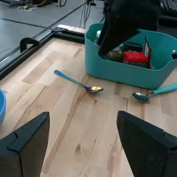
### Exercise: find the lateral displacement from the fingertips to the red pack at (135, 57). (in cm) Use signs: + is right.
+17.5

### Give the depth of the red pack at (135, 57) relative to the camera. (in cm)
45.4

